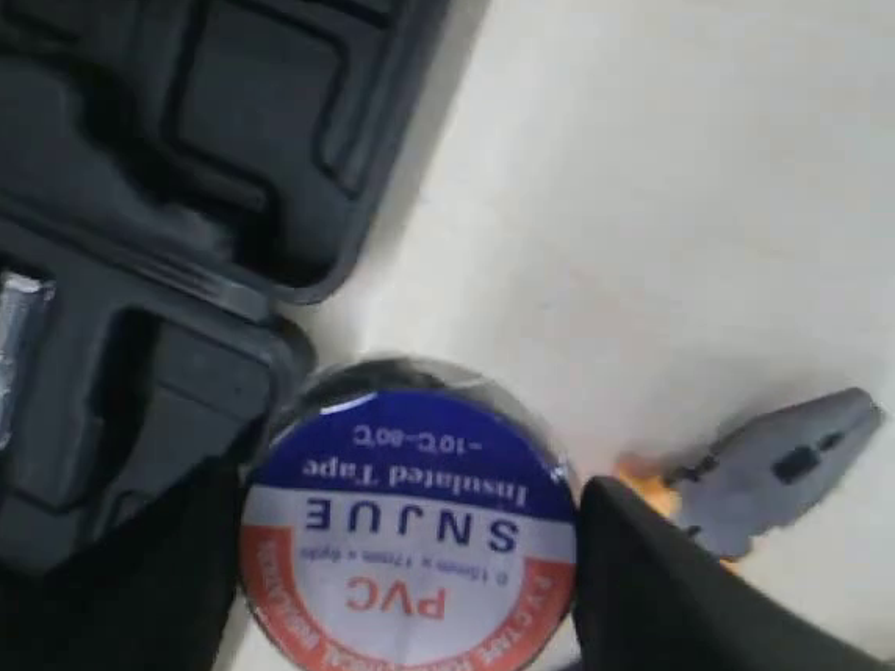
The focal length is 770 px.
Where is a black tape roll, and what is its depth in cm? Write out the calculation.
Pixel: (410, 529)
Endpoints: (240, 547), (576, 547)
Size in pixels = 576 − 240 = 336 px
True size ≈ 5.0 cm
Distance from the camera = focal length × true size / size in pixels = 770 × 5.0 / 336 = 11.5 cm
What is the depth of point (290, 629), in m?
0.118
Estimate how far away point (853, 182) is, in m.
0.188
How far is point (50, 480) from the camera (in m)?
0.218
